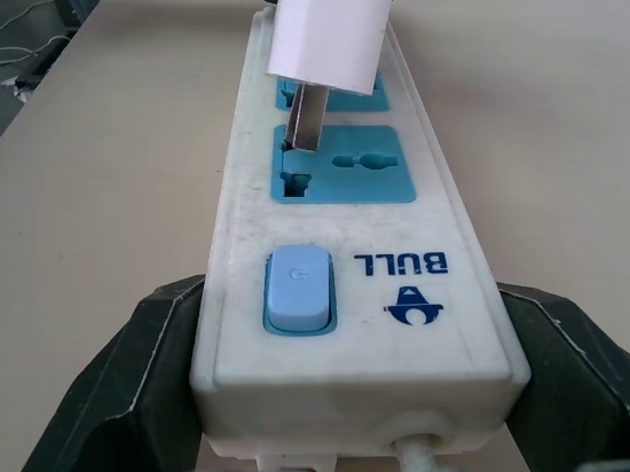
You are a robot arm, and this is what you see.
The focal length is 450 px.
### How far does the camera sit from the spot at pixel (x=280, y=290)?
79 mm

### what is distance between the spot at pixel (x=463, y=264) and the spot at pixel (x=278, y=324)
39 mm

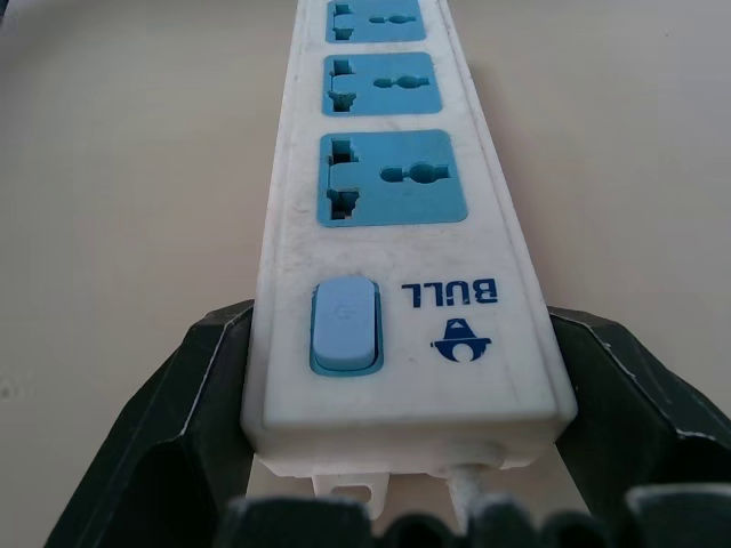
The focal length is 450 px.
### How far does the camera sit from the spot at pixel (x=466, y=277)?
86 mm

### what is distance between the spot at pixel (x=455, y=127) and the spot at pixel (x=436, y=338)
62 mm

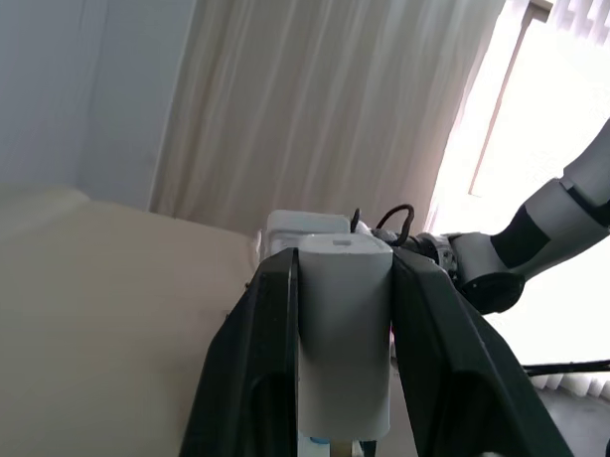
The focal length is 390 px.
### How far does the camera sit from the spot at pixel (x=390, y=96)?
1314 mm

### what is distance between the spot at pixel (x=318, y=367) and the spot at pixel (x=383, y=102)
1331 mm

